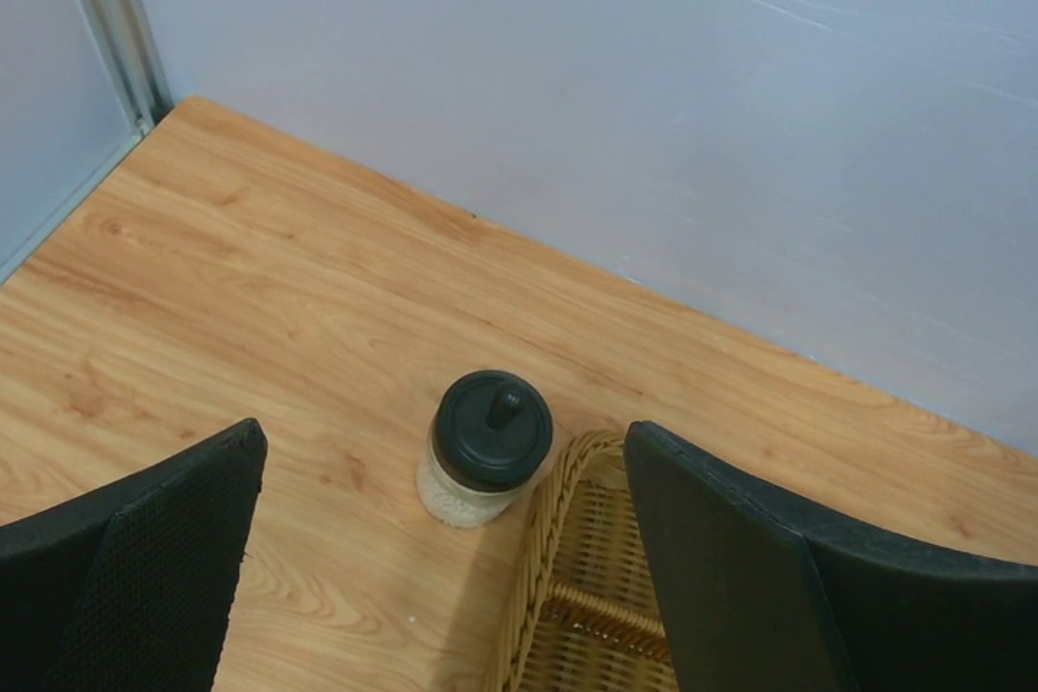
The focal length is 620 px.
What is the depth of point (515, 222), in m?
0.515
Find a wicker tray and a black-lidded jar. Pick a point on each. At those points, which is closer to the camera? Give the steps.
Wicker tray: at (584, 640), depth ≈ 37.6 cm
Black-lidded jar: at (490, 428), depth ≈ 31.8 cm
Depths: 31.8 < 37.6
Answer: black-lidded jar
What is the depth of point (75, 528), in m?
0.080
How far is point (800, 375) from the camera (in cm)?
49.4
